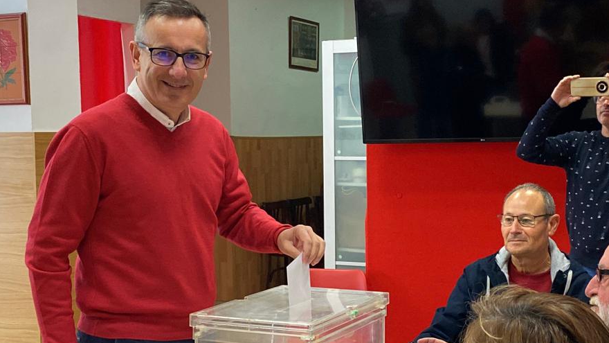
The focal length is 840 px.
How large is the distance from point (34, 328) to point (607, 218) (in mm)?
3626

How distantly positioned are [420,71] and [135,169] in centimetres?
194

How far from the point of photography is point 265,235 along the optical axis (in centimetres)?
256

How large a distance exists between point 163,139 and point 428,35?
181 cm

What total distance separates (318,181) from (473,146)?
483 cm

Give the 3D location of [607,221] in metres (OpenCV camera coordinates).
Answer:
(1.12, 0.18, 3.04)

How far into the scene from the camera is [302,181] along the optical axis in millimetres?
8382

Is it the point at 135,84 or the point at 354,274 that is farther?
the point at 354,274

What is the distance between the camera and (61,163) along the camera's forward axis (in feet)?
7.14

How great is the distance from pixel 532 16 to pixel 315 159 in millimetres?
5130

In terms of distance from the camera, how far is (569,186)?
3251mm

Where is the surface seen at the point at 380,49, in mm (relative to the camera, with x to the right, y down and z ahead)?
(358, -567, 3921)

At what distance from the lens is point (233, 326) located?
2053 millimetres

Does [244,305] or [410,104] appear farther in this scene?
[410,104]

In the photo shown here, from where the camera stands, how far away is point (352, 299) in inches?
90.7

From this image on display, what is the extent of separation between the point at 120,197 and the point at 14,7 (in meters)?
3.52

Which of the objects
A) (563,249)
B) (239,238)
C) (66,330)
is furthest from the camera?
(563,249)

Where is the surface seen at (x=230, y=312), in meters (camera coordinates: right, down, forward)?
(-0.18, 0.35, 2.11)

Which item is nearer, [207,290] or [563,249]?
[207,290]

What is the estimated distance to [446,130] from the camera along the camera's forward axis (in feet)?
12.6

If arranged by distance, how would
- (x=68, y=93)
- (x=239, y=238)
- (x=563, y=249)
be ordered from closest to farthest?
1. (x=239, y=238)
2. (x=563, y=249)
3. (x=68, y=93)

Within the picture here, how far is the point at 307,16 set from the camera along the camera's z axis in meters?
8.34

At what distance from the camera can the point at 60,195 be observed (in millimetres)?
2169
